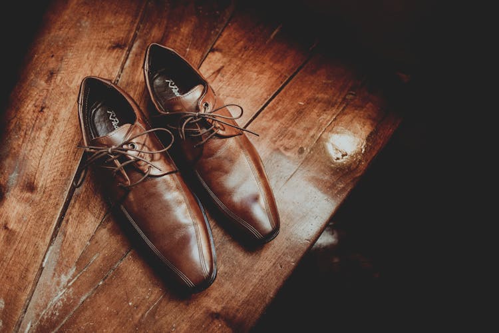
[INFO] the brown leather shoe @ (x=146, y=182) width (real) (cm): 9
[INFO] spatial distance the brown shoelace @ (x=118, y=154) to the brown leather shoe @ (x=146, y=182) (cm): 5
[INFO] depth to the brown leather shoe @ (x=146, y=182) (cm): 39
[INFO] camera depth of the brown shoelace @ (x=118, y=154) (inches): 15
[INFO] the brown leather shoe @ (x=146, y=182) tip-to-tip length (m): 0.29
